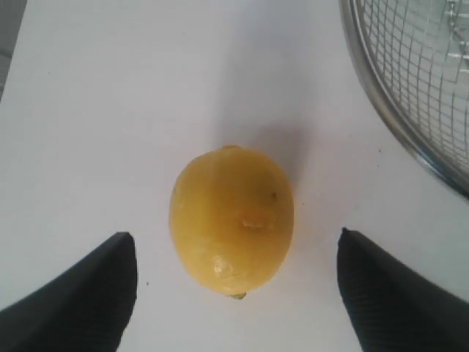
A crop window starts centred on the image; to bring it closer to the basket at (392,121), should it slide right or left?

right

Does the basket at (392,121) appear somewhere other than right of the photo's centre?

no

